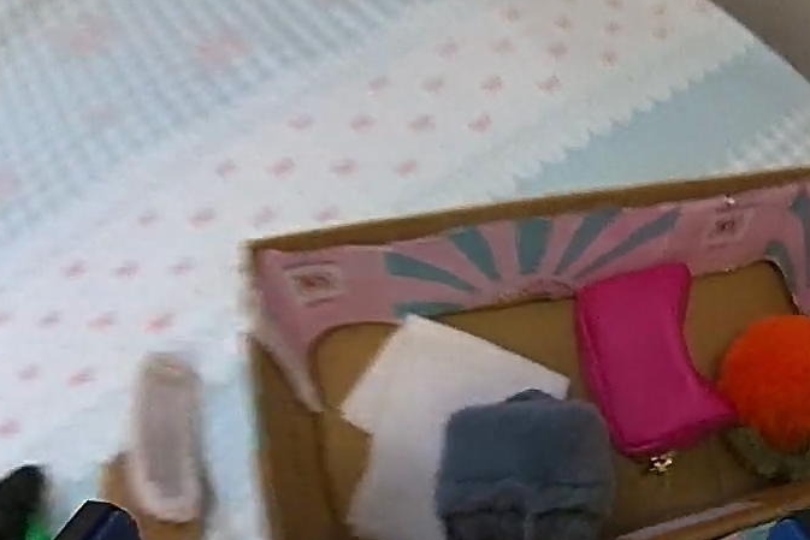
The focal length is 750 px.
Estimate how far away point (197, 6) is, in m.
0.536
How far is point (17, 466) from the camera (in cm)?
37.9
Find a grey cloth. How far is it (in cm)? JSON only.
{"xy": [525, 485], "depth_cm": 31.0}
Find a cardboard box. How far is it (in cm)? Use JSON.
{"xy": [297, 457], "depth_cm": 33.6}
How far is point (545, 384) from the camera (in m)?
0.405
